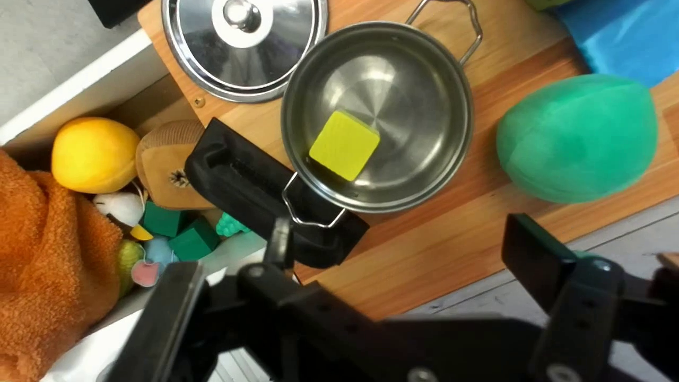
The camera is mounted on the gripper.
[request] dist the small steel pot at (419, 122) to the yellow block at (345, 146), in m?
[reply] Just about 0.053 meters.
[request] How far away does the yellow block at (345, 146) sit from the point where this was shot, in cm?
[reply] Approximately 22.9 centimeters.
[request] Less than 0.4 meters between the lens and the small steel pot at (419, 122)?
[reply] Yes.
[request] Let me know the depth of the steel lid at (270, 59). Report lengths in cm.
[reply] Looks like 24.5 centimeters.
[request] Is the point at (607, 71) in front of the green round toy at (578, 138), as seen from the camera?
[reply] No.
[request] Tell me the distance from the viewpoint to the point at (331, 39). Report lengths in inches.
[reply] About 8.5 inches.
